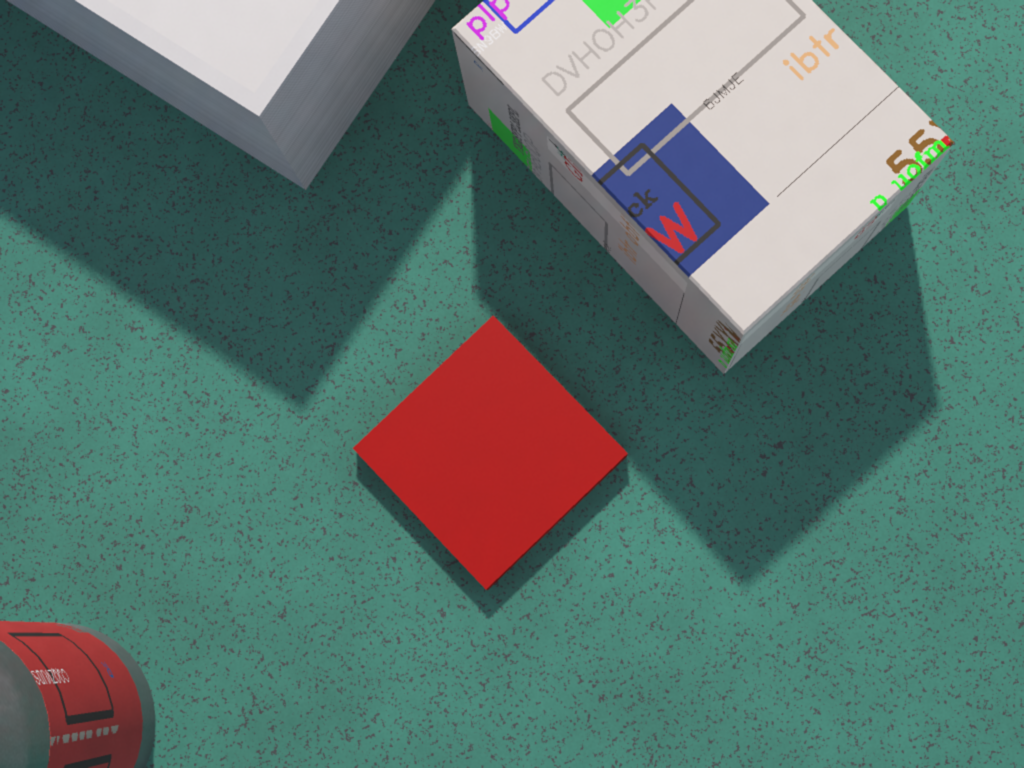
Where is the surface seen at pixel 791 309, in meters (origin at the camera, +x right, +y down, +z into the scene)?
(0.084, -0.023, 0.501)

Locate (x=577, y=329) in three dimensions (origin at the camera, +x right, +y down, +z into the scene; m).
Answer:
(0.020, -0.017, 0.514)

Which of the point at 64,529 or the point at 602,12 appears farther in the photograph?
the point at 64,529

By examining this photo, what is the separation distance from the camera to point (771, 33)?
0.455m

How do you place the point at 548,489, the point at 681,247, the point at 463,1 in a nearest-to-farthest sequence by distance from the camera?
the point at 681,247
the point at 548,489
the point at 463,1

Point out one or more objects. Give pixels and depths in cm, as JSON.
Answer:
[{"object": "tile", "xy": [490, 452], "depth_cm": 50.0}]

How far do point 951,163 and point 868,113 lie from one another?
0.077m

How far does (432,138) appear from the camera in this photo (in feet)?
1.724

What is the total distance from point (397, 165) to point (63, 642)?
7.05 inches

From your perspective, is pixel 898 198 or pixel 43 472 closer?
pixel 898 198

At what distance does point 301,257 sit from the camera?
1.711ft

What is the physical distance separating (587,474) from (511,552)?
0.033 meters

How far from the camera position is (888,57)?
522 millimetres

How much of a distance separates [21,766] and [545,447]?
183mm

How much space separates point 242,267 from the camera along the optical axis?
522 mm

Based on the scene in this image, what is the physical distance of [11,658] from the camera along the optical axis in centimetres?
40.1

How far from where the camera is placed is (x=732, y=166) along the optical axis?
0.450 metres

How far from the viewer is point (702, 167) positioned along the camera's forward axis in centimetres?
45.0
